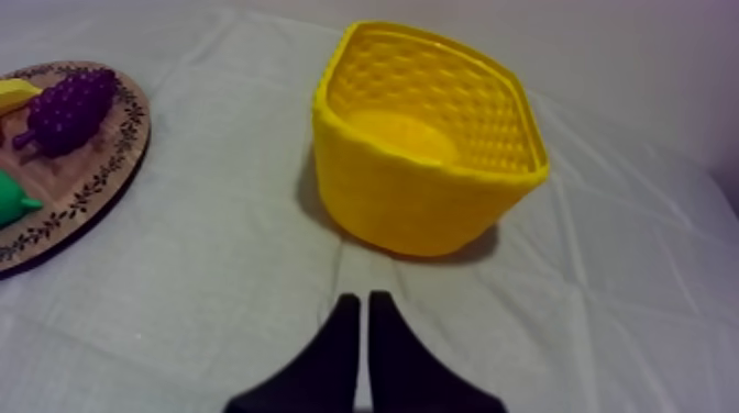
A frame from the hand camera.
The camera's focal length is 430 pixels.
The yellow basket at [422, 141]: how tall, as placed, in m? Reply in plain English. The yellow basket at [422, 141] stands 0.107 meters high.
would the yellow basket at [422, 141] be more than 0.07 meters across Yes.
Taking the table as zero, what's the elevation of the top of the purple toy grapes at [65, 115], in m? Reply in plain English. The top of the purple toy grapes at [65, 115] is 0.049 meters above the table.
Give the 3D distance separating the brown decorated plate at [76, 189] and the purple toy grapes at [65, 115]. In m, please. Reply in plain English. The Euclidean distance from the brown decorated plate at [76, 189] to the purple toy grapes at [65, 115] measures 0.072 meters.
